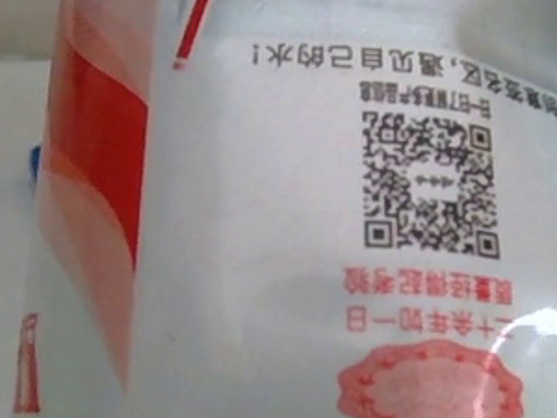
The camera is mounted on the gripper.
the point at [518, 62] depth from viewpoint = 6.1 cm
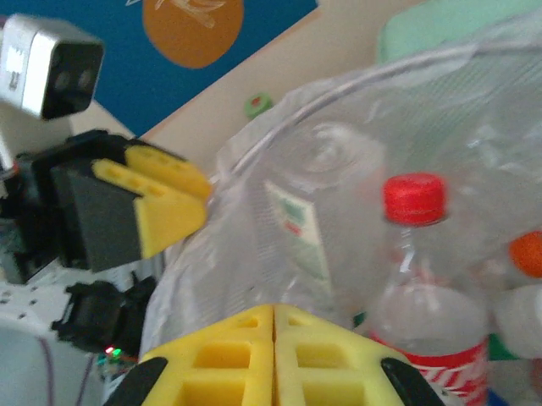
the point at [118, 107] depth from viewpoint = 58.6 cm
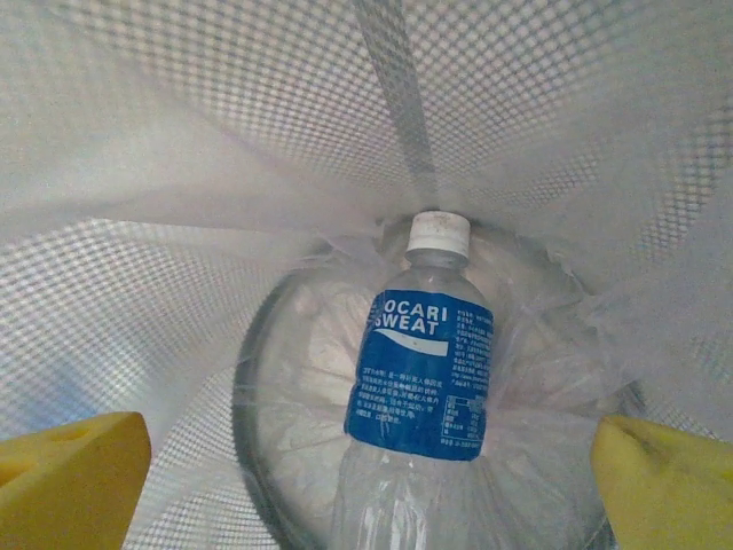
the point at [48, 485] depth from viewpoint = 6.7 cm
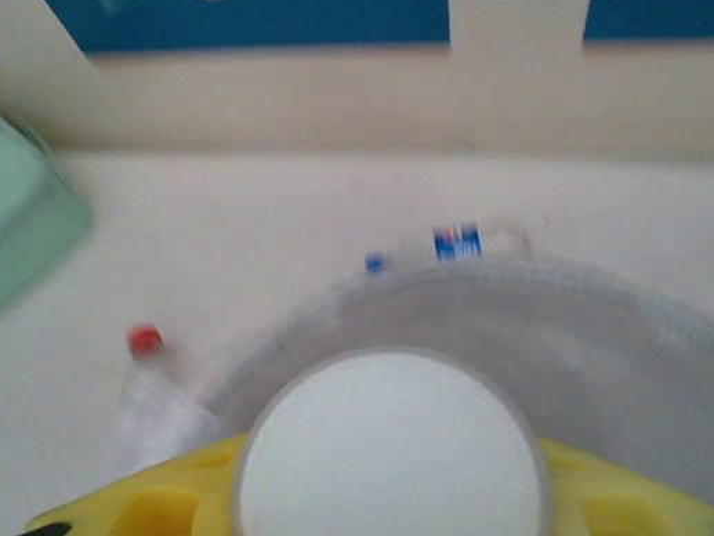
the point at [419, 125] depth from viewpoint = 63.3 cm
